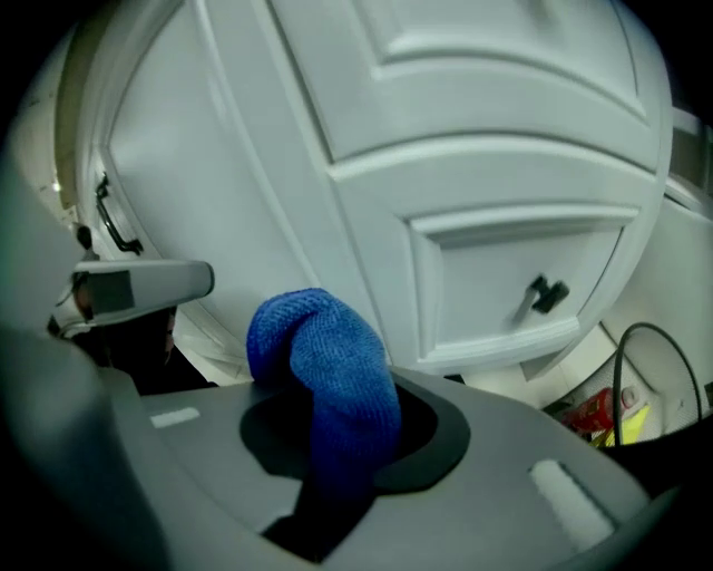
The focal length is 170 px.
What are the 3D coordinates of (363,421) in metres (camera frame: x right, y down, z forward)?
(0.002, 0.059, 0.060)

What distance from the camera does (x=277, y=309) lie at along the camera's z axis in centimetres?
7.7

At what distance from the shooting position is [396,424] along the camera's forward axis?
0.062 m

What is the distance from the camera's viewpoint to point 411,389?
68 mm

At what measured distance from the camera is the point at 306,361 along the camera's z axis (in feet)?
0.237

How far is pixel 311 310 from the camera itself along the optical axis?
8.1 centimetres

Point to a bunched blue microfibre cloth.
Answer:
(324,358)

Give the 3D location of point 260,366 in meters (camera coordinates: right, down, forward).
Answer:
(-0.051, 0.044, 0.076)

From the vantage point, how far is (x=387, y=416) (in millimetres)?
61

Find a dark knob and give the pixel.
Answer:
(545, 293)

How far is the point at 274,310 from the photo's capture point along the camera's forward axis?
77 mm

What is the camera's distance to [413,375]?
0.083 metres
